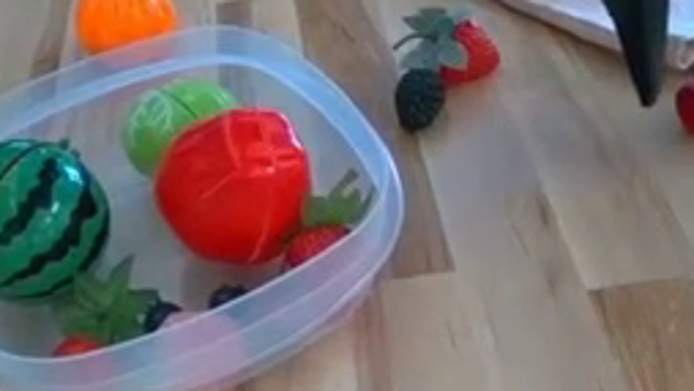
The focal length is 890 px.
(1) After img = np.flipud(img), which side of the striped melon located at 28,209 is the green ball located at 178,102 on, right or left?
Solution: right
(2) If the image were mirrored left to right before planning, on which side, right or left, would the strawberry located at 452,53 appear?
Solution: left
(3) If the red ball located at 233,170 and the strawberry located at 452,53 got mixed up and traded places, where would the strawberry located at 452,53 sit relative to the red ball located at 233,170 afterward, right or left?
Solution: left
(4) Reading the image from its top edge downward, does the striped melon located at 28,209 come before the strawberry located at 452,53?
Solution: no
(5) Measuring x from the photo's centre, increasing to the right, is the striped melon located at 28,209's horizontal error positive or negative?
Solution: negative
